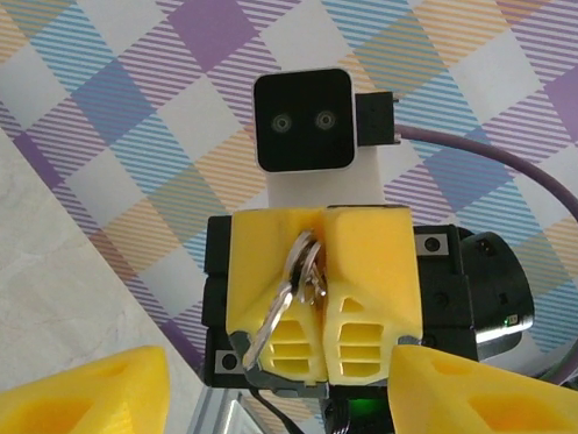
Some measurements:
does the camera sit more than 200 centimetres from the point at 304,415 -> No.
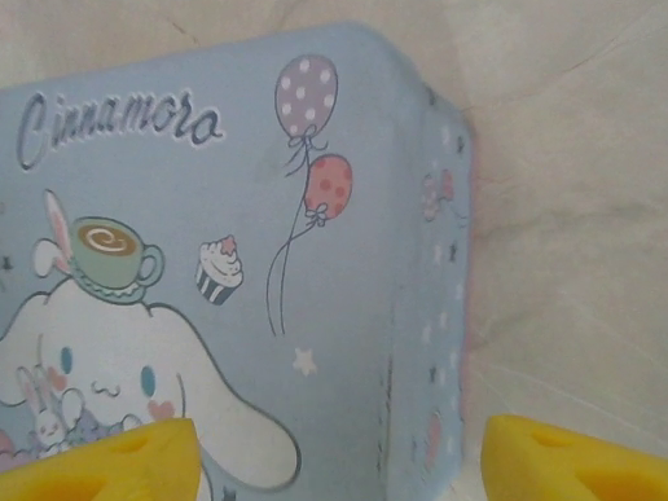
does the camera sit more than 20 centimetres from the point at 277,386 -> No.
